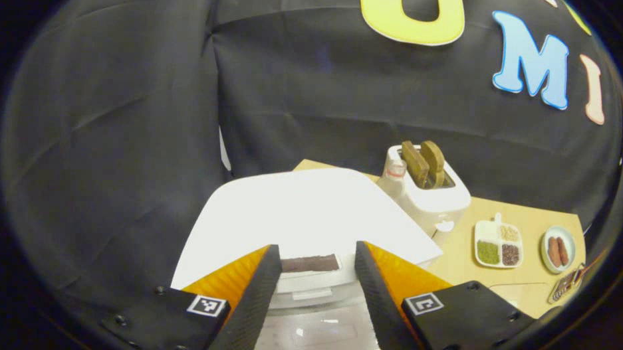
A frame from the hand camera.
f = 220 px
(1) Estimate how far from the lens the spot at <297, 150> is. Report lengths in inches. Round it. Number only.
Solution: 30
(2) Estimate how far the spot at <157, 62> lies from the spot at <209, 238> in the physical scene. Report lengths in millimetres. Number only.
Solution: 668
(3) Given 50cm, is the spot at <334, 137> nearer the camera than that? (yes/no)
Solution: No
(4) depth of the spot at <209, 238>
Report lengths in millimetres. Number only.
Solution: 187
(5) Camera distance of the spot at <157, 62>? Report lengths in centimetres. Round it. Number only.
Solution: 45
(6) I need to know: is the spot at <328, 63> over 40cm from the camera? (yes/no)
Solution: Yes
